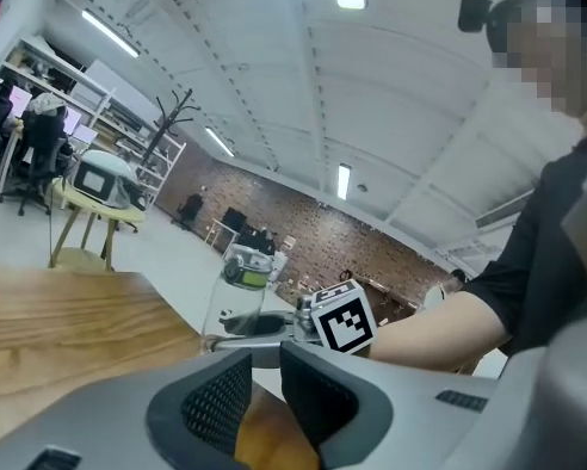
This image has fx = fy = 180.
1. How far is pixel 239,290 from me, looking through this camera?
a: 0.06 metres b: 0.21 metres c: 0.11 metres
b: 0.21 metres
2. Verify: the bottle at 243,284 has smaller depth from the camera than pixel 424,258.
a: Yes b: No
a: Yes
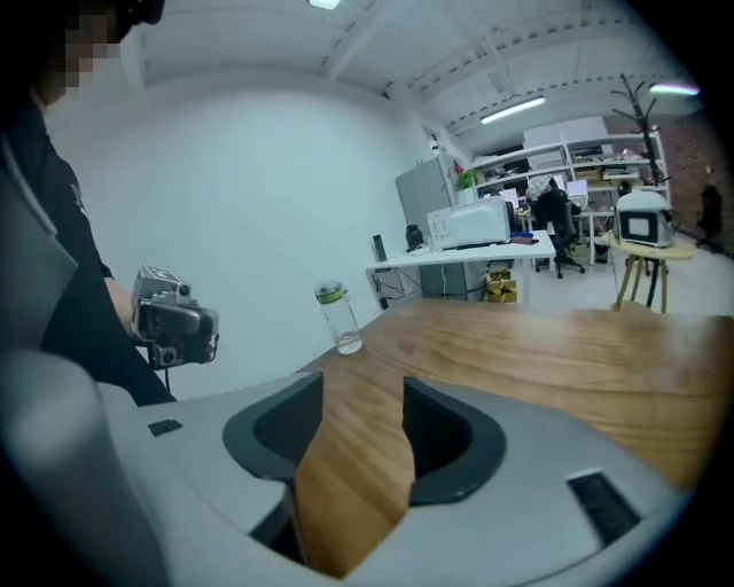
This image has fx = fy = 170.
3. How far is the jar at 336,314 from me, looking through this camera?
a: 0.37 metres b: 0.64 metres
a: 0.37 metres
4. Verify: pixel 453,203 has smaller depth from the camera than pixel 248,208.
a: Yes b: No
b: No
